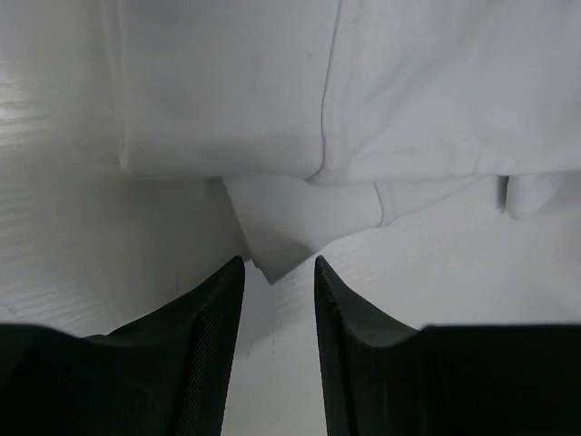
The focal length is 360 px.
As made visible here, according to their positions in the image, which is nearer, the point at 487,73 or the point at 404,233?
the point at 487,73

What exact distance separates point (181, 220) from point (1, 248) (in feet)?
0.176

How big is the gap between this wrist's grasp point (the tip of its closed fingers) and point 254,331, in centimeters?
4.0

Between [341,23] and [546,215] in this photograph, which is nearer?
[341,23]

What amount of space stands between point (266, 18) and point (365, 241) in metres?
0.115

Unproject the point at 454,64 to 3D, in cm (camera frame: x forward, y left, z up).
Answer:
(15.0, -6.9, 6.7)

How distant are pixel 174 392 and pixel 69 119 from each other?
0.086 meters

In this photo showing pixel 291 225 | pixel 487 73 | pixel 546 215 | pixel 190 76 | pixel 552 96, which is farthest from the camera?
pixel 546 215

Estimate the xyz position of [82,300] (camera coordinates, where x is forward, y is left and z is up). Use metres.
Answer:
(0.122, 0.072, -0.027)

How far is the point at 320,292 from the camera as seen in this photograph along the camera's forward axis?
11.4 centimetres

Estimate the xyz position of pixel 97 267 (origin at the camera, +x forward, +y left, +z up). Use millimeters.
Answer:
(121, 66, -16)

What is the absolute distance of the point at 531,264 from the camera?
11.38 inches

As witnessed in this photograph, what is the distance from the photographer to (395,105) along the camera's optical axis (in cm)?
13.7

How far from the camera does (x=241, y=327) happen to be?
0.529ft

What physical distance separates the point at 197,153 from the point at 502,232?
0.747 feet

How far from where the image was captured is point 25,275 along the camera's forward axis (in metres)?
0.111

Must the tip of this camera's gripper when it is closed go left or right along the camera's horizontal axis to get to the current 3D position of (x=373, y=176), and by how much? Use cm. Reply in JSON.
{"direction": "right", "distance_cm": 3.9}

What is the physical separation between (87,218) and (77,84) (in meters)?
0.041

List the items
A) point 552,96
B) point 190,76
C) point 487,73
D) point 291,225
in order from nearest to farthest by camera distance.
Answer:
point 190,76
point 291,225
point 487,73
point 552,96

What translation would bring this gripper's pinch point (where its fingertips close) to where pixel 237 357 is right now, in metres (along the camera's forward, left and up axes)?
(0.016, 0.019, -0.047)

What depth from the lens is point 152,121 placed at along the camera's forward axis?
0.324 ft

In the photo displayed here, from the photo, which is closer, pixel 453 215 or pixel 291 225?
pixel 291 225

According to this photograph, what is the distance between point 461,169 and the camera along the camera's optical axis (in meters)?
0.173

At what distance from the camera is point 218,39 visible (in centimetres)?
9.9

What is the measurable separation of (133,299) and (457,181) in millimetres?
161

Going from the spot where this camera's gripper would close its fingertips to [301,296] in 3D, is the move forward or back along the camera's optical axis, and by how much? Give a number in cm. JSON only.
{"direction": "forward", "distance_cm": 2.4}

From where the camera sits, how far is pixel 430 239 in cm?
20.9
